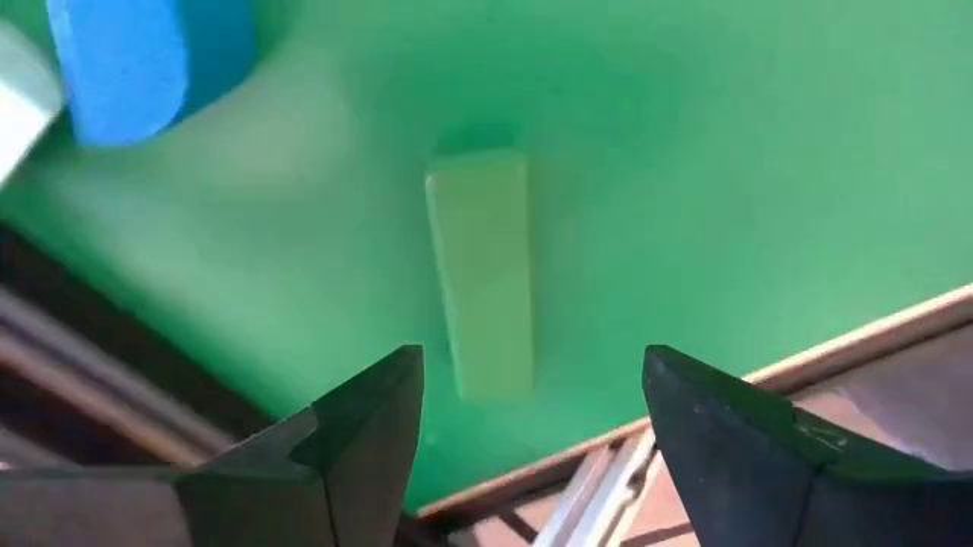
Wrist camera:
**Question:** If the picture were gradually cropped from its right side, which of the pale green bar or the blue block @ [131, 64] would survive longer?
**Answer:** The blue block

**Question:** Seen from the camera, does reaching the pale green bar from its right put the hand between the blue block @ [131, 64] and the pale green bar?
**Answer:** No

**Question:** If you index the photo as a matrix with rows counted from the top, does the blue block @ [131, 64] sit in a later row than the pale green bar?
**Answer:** No

